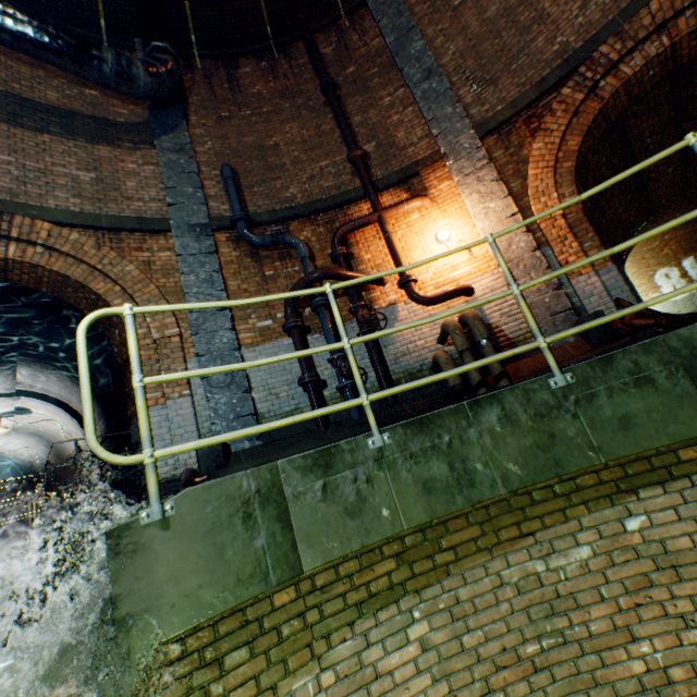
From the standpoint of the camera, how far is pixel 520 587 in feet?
8.51

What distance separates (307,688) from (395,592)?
780 mm

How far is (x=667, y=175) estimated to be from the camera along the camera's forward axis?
10.2 meters

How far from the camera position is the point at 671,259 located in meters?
16.0

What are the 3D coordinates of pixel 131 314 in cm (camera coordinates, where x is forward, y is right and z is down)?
(228, -142, -22)

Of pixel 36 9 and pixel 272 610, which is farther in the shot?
pixel 36 9

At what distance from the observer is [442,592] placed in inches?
101

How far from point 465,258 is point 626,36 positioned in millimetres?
3933

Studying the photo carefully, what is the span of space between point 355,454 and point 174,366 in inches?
163

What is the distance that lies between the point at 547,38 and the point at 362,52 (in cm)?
401

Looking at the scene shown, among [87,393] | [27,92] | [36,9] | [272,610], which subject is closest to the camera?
[87,393]

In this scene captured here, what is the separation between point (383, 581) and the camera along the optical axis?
2.53 m

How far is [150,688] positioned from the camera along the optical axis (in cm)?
190

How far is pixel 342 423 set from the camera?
18.6ft

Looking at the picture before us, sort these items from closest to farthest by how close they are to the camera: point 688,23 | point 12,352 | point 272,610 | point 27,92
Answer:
point 272,610 → point 688,23 → point 27,92 → point 12,352

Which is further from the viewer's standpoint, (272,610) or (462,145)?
(462,145)

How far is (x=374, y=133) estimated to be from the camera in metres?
7.62

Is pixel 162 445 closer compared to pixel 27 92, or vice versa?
pixel 162 445

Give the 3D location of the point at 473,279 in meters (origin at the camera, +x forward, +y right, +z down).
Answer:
(6.39, 2.29, -1.27)

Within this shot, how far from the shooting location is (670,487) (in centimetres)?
255

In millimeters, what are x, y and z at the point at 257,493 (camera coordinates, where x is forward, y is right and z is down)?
(2219, -579, 926)

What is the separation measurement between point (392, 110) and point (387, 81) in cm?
82

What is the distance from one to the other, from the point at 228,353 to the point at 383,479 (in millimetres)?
4126
